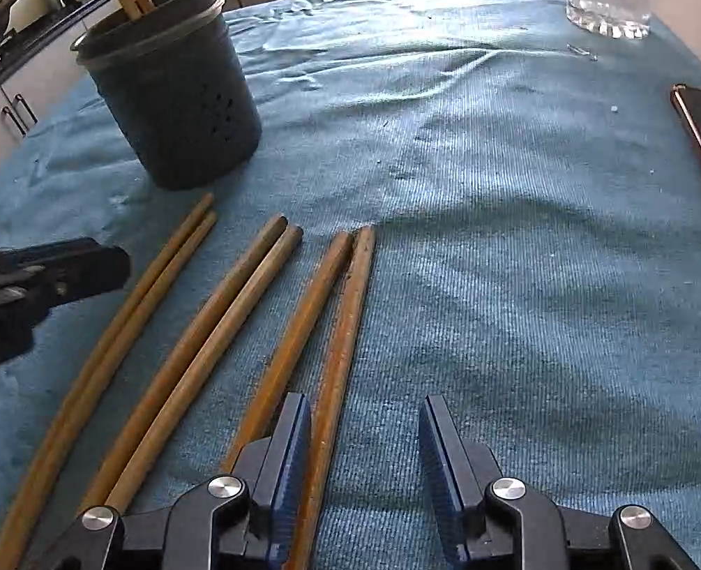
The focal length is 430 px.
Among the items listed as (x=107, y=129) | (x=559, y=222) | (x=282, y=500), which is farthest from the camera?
(x=107, y=129)

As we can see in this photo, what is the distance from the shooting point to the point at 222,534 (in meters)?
0.068

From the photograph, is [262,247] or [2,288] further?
[262,247]

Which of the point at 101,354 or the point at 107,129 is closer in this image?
the point at 101,354

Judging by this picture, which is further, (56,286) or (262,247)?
(262,247)

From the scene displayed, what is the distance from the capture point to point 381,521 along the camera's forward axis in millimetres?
111

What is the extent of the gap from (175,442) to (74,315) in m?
0.103

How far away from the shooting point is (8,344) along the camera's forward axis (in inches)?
3.62

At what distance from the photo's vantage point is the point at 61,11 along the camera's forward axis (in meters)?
1.155

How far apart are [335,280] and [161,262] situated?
0.285 feet

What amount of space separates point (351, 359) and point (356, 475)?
0.131 ft

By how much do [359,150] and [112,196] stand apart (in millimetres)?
161

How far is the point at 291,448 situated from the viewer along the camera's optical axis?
0.314ft

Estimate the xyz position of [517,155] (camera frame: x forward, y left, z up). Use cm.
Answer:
(19.2, -8.1, 6.4)

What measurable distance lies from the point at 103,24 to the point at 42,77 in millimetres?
1130

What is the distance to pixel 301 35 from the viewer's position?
337mm

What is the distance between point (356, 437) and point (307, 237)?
3.56 inches

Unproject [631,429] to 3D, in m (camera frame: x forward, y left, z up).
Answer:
(0.108, -0.088, -0.045)

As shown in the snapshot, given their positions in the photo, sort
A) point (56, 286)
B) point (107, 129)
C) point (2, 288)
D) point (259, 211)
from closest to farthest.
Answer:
point (2, 288)
point (56, 286)
point (259, 211)
point (107, 129)

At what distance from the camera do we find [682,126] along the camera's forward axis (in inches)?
7.29

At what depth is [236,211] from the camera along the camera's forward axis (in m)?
0.205

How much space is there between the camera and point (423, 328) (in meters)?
0.147

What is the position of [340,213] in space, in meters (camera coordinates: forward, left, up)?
(0.189, 0.004, 0.032)
